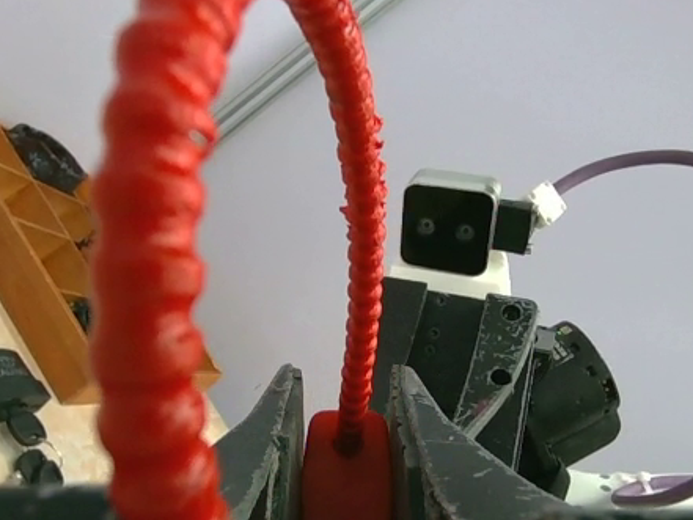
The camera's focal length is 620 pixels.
Operator: I'd like the distance from the camera to the surface at [21, 153].
1: 39.0cm
2: 67.9cm
Robot: 2
Operator: Between the surface at [65, 134] and the surface at [255, 208], which is nearer the lens?
1: the surface at [65, 134]
2: the surface at [255, 208]
Robot: 1
Operator: How much farther than the surface at [54, 267] is the surface at [253, 124] from the camera?
1: 20.6cm
2: 32.3cm
Robot: 2
Operator: Quick one: depth of the surface at [393, 434]?
1: 10.7cm
2: 6.6cm
Robot: 1
Operator: Based on this photo, what's the distance between the surface at [255, 208] and the surface at [65, 134]?
1: 16.6cm
2: 10.3cm
3: 26.9cm
Robot: 3
Operator: So is the surface at [454, 142] further from the camera than 50cm, would you say?
1: Yes
2: No
Robot: 1
Operator: distance from the surface at [393, 434] to the surface at [54, 267]?
1: 202.4cm
2: 135.1cm
3: 60.2cm
4: 90.1cm
Robot: 3
Operator: Can you estimate how far the surface at [21, 153] is from the surface at [253, 124]?
1: 35.5cm
2: 18.2cm
Robot: 1
